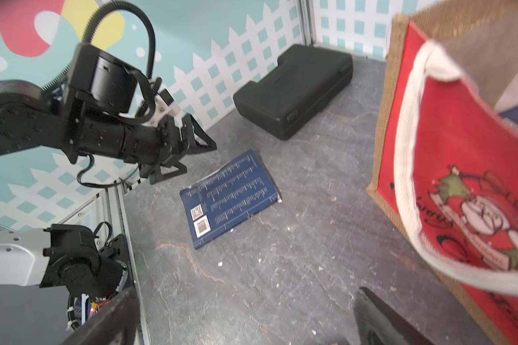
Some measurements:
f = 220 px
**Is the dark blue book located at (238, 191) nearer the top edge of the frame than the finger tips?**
yes

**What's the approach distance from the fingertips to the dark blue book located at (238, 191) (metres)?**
roughly 0.329 m

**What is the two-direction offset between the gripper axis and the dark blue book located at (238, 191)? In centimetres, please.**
left: 2.2 cm, down: 13.0 cm

